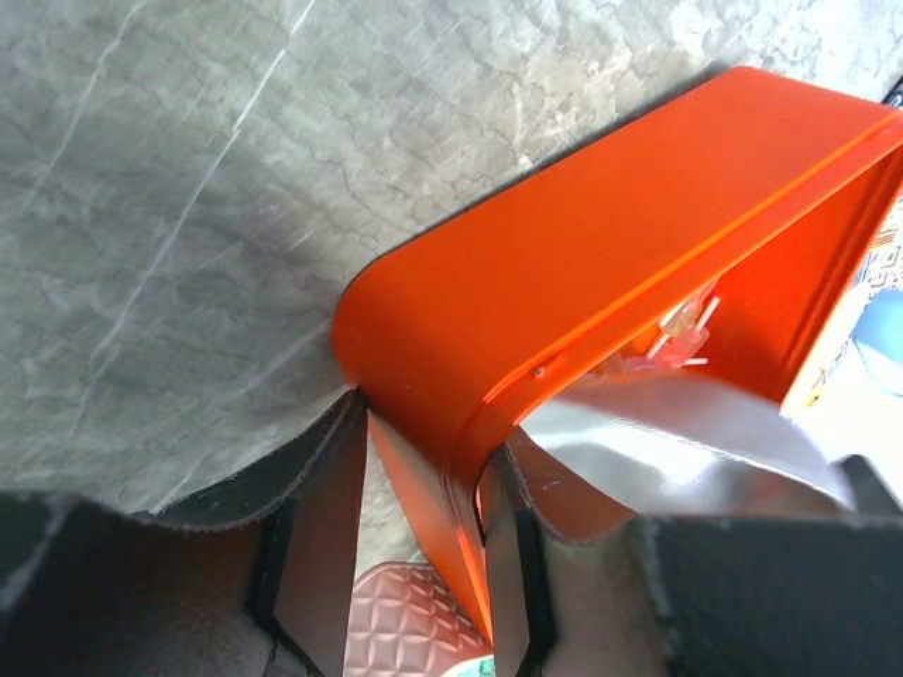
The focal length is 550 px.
- Measured only along the gripper's pointing direction, how far away from the fingertips is the orange tray at (756, 182)? Answer in centimetres.
- 4.8 centimetres
- what sideways move puts the gripper in line with the orange tray at (756, 182)? Answer in centimetres.
- right 8.9 centimetres
